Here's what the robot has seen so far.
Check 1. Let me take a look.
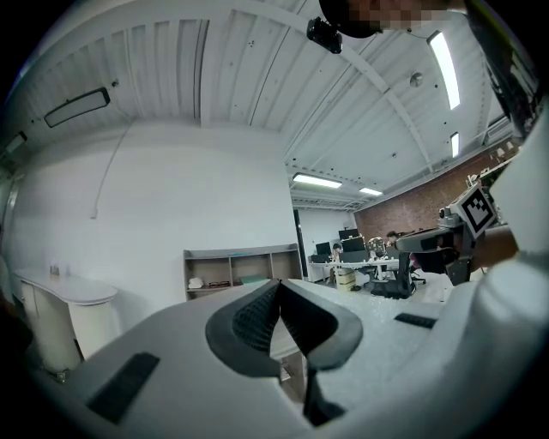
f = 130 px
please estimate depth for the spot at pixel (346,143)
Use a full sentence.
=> Judging by eye, the spot at pixel (346,143) is 1.95 m from the camera.
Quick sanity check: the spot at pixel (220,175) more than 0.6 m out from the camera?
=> yes
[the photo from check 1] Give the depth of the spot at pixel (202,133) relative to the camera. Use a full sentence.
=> From where the picture was taken, the spot at pixel (202,133) is about 1.16 m away.
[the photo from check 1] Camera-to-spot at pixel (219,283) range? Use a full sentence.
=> From the lens, the spot at pixel (219,283) is about 0.83 m away.
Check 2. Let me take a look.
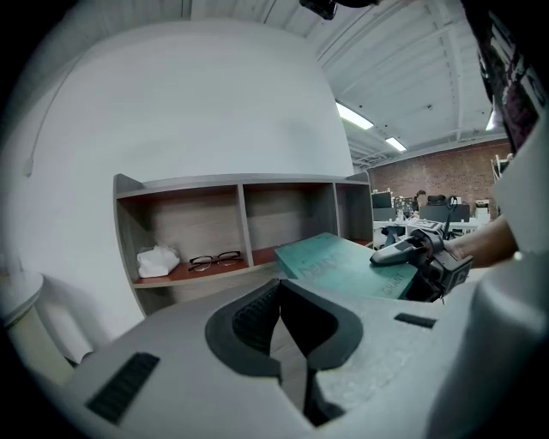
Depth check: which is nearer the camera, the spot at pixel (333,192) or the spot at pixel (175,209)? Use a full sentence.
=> In the comparison between the spot at pixel (333,192) and the spot at pixel (175,209), the closer to the camera is the spot at pixel (175,209).
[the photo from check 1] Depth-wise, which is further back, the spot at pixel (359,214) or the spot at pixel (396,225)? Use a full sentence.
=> Of the spot at pixel (359,214) and the spot at pixel (396,225), the one with the larger depth is the spot at pixel (359,214).
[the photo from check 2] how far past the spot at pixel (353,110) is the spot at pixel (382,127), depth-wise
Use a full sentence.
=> The depth gap between the spot at pixel (353,110) and the farther spot at pixel (382,127) is 0.84 m.
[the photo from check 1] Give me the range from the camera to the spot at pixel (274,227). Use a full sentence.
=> The camera sees the spot at pixel (274,227) at a depth of 1.19 m.
